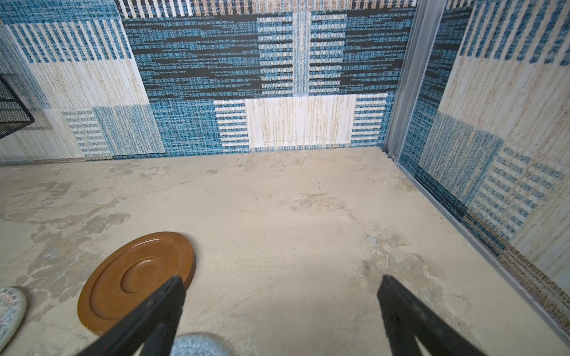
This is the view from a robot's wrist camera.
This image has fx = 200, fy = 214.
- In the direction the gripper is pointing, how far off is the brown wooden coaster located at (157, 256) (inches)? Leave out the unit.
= 4.4
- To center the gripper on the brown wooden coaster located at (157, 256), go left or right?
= left
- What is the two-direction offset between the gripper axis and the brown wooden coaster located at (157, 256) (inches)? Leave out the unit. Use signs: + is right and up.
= [-6.0, -4.0]
